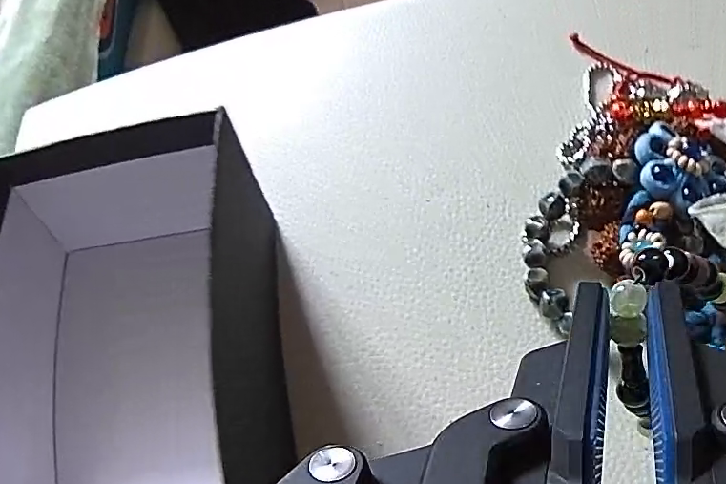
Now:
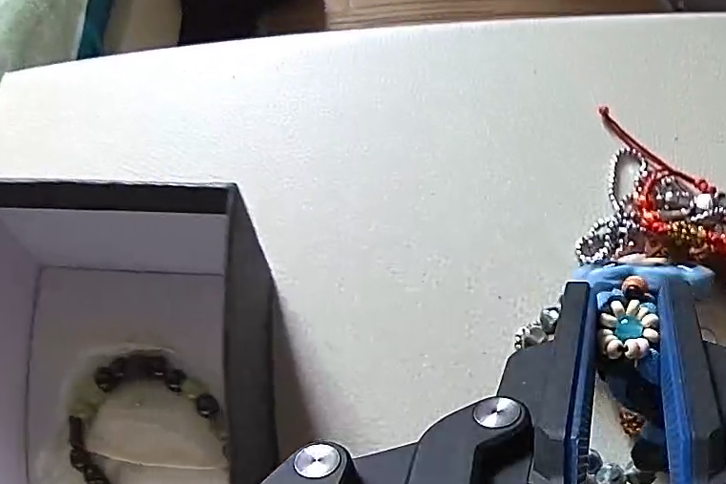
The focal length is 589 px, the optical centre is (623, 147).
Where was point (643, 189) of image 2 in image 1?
[616, 92]
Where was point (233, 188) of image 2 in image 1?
[220, 111]
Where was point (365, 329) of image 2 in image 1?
[364, 253]
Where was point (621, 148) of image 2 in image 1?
[593, 65]
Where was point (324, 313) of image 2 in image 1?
[325, 244]
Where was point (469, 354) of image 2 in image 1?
[464, 261]
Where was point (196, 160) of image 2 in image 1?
hidden
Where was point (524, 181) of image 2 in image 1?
[504, 106]
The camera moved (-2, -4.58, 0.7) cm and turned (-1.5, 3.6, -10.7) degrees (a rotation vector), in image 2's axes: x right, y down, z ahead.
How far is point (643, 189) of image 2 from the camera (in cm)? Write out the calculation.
Same point in image 1: (616, 92)
Lens distortion: small
With the camera's turn undone = (616, 92) rotated by (1.5, -3.6, 10.7) degrees = (591, 73)
Parallax in y = 73 − 189 = -116 px
Pixels from centre = 73 − 147 = -74 px
Depth = (focal length × move down − pixels from centre × move ahead) ÷ parallax = (589 × (-4.58) − (-74) × 0.7) ÷ (-116) = (-2697.62 − (-51.8)) ÷ (-116) = -2645.82 ÷ (-116) = 22.8 cm
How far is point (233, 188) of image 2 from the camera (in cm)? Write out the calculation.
Same point in image 1: (220, 111)
Lens distortion: too large to triangulate
Depth ≈ 12.3 cm
